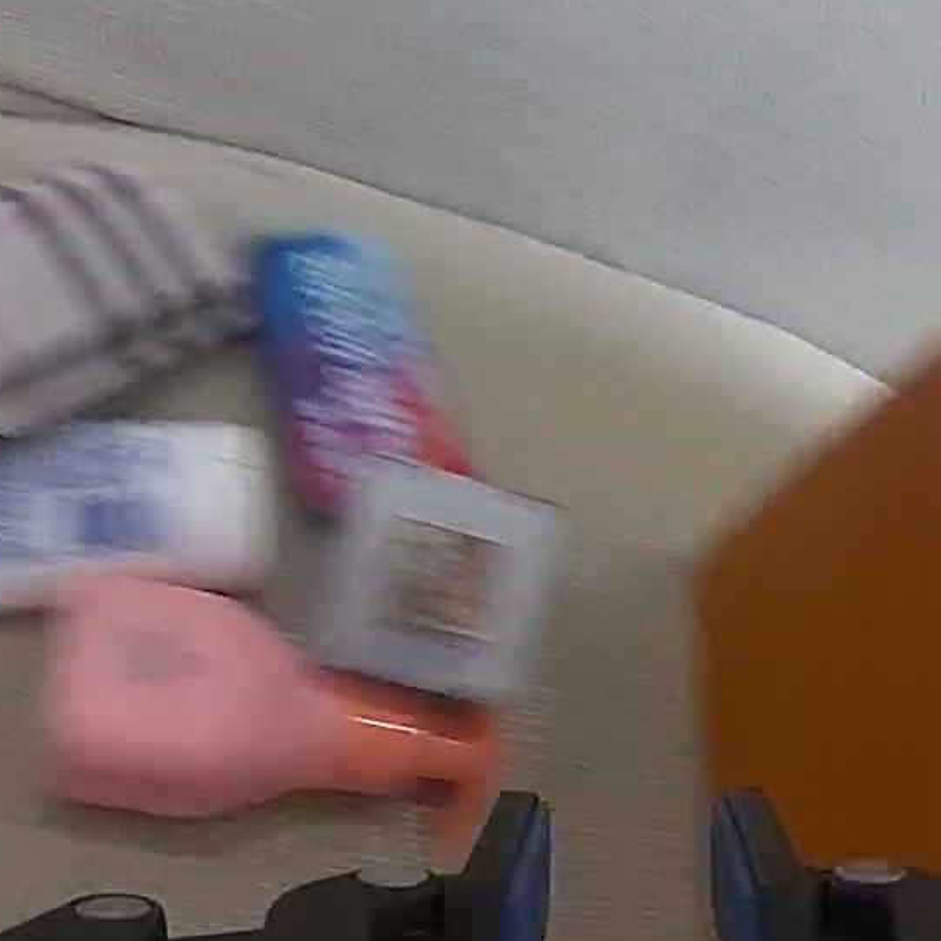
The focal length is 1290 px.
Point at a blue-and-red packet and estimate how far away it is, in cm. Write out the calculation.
Position in the image: (346, 364)
Edge pixels: (265, 391), (423, 341)
Size in pixels = sqrt((423 - 265)**2 + (391 - 341)**2) = 166 px
Actual size ~ 4.4 cm
Depth = focal length * actual size / size in pixels = 1290 * 4.4 / 166 = 34.2 cm
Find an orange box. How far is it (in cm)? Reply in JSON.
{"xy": [839, 727], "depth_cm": 28.8}
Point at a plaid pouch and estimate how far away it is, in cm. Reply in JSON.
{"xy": [52, 303], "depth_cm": 27.3}
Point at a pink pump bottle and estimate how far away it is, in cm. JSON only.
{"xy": [191, 701], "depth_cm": 24.3}
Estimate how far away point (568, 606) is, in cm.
33.9
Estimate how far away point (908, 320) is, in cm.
46.0
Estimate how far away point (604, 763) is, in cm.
32.1
